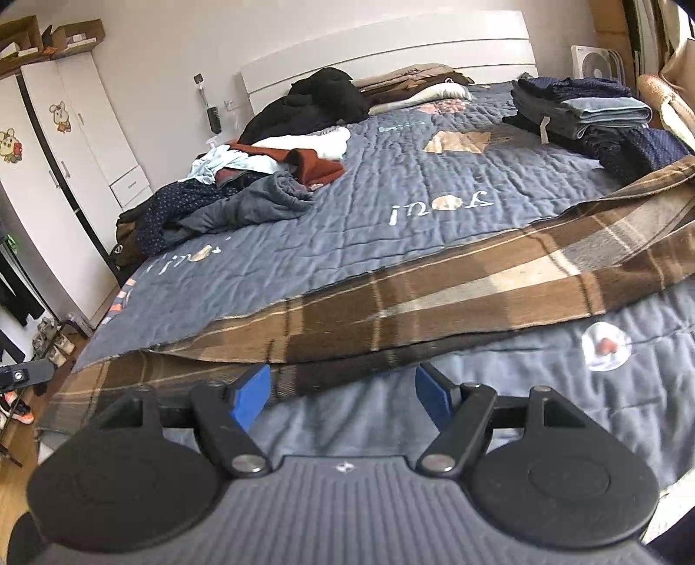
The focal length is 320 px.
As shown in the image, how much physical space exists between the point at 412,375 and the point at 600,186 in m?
0.557

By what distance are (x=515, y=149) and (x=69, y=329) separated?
2.526 m

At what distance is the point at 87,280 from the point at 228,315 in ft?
5.983

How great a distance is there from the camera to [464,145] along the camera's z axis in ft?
2.660

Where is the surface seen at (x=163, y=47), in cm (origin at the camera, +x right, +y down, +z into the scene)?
(-124.4, -168.6, 146.9)

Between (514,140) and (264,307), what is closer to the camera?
(264,307)

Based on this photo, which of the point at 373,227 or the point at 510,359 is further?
the point at 373,227

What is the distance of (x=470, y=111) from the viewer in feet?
3.558

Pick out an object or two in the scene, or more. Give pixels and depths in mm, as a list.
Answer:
- plaid blanket (435, 296): 395 mm
- quilt (391, 209): 615 mm
- white headboard (391, 57): 1431 mm

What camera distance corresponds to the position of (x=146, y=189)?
2.136 m

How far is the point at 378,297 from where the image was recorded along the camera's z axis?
0.427 metres

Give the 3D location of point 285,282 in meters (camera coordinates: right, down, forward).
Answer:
(-0.097, -0.016, 0.525)

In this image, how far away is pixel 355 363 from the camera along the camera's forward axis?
1.104ft

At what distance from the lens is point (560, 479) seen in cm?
4.7

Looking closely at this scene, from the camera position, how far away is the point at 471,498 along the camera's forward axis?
0.048 metres

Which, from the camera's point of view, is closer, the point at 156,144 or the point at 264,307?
the point at 264,307

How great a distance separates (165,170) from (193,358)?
228.2 centimetres

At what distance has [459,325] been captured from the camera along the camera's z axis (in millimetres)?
332
